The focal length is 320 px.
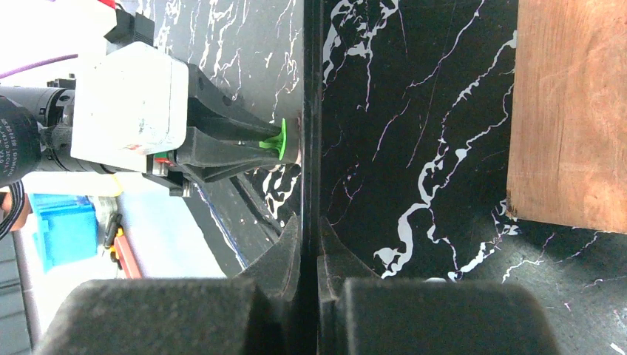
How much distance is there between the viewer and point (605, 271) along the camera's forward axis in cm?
15.9

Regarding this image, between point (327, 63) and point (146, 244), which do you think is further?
point (146, 244)

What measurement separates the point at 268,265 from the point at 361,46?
8.19 inches

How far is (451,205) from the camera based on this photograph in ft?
0.691

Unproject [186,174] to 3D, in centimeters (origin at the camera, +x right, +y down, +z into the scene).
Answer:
(-9.5, -0.4, 24.0)

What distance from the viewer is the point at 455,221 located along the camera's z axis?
21.0cm

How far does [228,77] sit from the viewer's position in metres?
0.382

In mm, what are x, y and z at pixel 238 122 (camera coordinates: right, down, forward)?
(-56, -44, 239)

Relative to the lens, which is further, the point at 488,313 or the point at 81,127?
the point at 81,127

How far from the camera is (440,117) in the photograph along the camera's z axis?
8.24 inches

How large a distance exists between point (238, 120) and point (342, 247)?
163 mm

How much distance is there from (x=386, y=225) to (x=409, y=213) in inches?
0.91

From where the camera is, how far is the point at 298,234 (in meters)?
0.115

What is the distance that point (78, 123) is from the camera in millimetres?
135

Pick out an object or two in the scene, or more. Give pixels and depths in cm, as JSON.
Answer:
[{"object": "plank", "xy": [569, 111], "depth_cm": 15.2}, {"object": "eraser", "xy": [274, 140], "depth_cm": 27.3}]

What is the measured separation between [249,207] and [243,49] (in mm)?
180

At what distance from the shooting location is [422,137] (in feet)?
0.721

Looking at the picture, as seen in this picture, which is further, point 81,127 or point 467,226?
point 467,226
